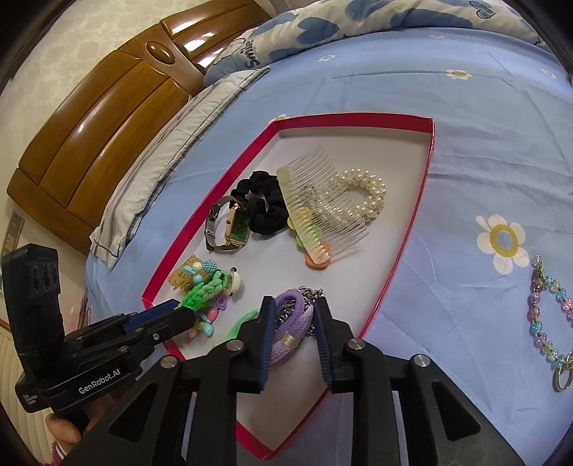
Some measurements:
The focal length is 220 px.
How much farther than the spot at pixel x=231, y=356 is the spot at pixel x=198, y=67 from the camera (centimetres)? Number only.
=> 66.1
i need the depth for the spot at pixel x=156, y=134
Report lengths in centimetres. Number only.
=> 69.7
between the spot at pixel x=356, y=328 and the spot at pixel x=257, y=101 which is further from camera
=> spot at pixel x=257, y=101
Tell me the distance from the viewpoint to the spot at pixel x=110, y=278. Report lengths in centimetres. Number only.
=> 35.4
